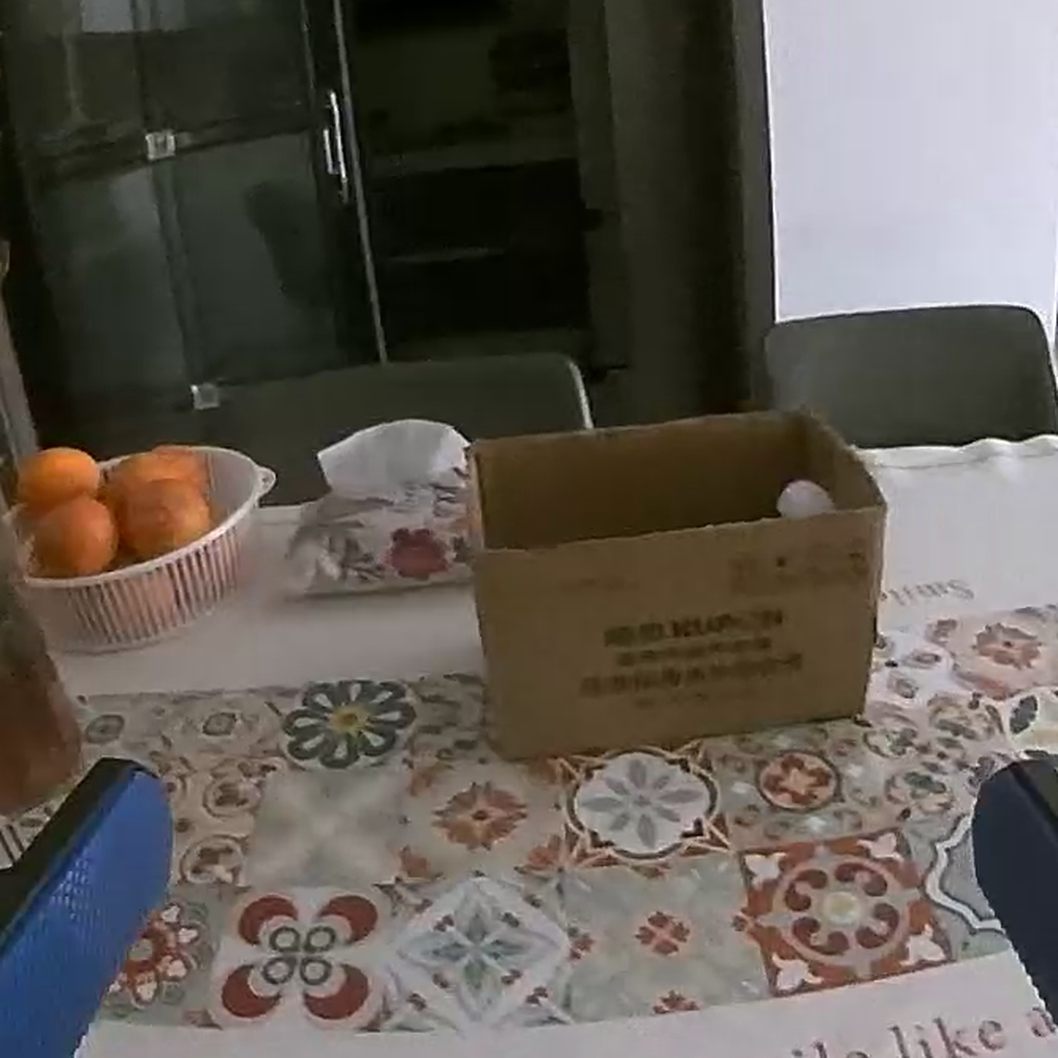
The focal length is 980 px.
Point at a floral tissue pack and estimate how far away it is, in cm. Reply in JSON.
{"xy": [385, 523], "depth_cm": 76.8}
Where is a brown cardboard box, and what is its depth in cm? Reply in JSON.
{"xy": [677, 616], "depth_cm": 54.0}
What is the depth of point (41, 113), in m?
1.594
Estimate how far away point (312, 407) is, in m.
0.938
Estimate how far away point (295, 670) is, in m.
0.684
